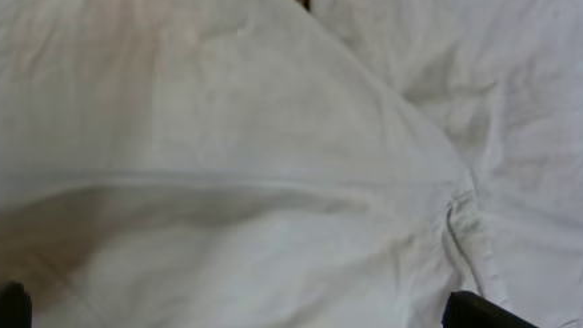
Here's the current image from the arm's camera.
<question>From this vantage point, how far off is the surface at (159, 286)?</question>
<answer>28.1 cm.</answer>
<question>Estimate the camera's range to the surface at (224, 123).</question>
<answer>28.9 cm.</answer>
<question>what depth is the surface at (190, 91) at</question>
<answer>27.9 cm.</answer>
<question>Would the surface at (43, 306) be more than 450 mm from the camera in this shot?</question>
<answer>Nope.</answer>
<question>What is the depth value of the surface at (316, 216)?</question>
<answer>31.8 cm.</answer>
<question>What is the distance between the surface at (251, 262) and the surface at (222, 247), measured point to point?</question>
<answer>2.4 cm.</answer>
